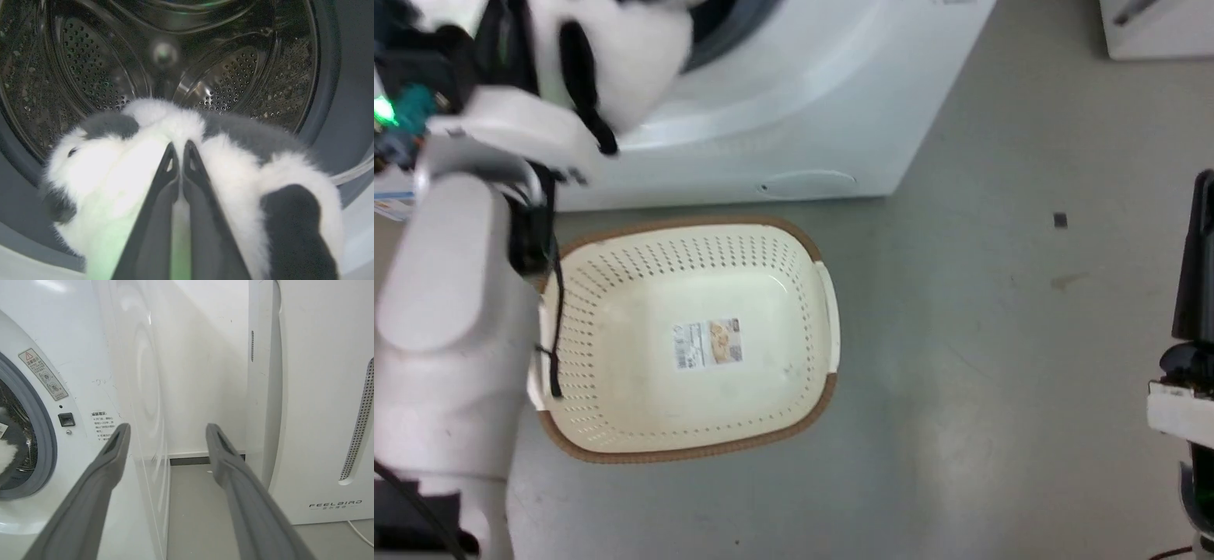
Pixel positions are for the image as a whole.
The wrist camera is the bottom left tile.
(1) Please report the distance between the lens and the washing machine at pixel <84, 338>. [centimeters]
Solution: 22.1 centimeters
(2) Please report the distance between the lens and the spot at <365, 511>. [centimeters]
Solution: 58.8 centimeters
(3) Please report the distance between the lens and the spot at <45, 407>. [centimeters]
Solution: 27.7 centimeters
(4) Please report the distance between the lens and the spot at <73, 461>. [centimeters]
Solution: 31.6 centimeters
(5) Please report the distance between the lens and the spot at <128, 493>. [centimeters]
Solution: 32.1 centimeters
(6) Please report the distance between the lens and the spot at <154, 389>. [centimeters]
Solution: 59.2 centimeters
